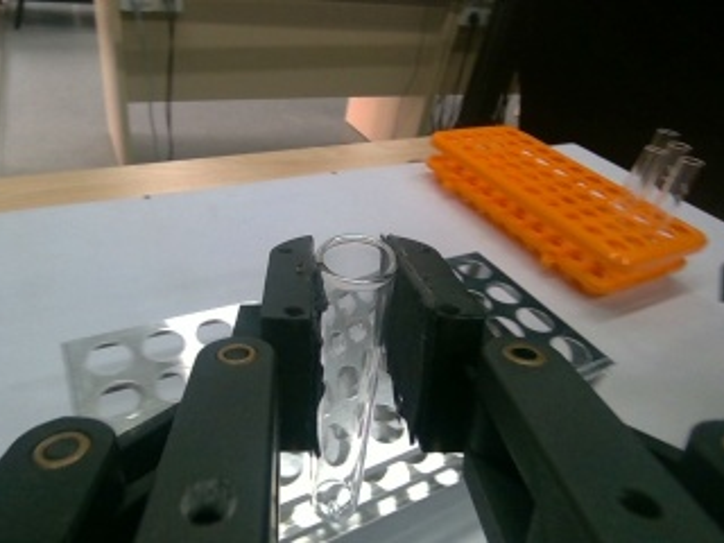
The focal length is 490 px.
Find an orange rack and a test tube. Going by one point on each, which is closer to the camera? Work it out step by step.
Orange rack: pixel (573, 216), depth ~ 42.1 cm
Test tube: pixel (356, 259), depth ~ 10.5 cm
Comparison: 10.5 < 42.1
Closer to the camera: test tube
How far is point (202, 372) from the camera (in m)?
0.07
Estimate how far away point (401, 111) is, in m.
1.81
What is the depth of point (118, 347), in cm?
21.6
